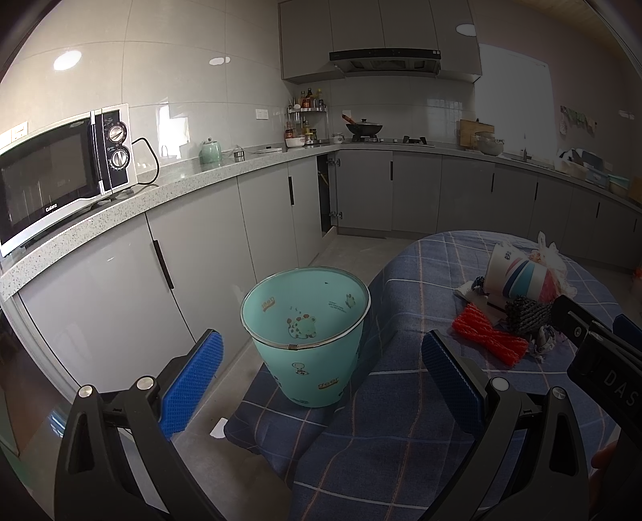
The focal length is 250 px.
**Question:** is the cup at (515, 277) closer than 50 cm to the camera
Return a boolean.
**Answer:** true

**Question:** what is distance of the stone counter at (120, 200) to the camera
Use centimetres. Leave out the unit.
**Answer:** 42.2

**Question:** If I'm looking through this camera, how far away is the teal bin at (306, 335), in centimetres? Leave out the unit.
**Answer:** 56.7

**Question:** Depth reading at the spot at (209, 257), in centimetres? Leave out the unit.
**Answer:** 74.9

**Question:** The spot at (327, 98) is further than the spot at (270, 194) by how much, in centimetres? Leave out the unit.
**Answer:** 104.3

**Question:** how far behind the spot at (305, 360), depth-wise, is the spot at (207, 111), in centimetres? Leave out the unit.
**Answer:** 85.0

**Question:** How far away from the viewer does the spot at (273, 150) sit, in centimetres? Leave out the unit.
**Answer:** 135.3

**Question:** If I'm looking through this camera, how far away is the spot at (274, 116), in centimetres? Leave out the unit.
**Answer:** 185.7

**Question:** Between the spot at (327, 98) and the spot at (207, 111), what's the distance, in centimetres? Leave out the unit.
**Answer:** 137.0

